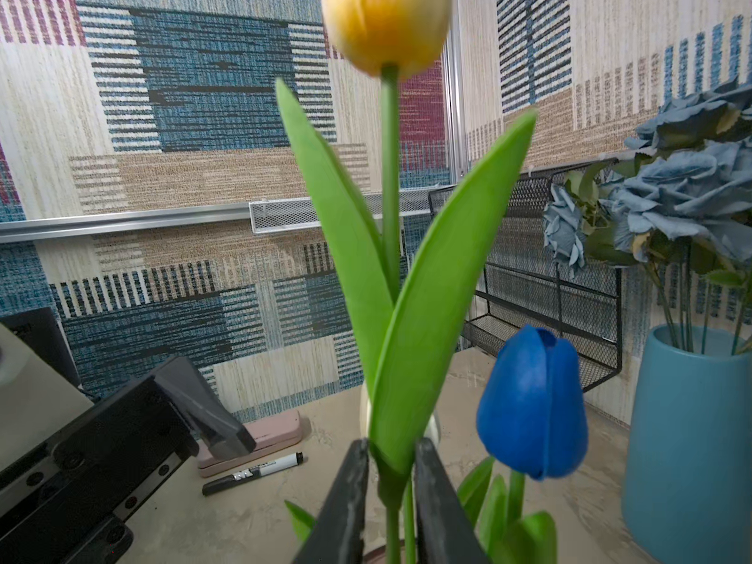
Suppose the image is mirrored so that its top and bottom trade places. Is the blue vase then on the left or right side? right
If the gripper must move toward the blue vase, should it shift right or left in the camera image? right
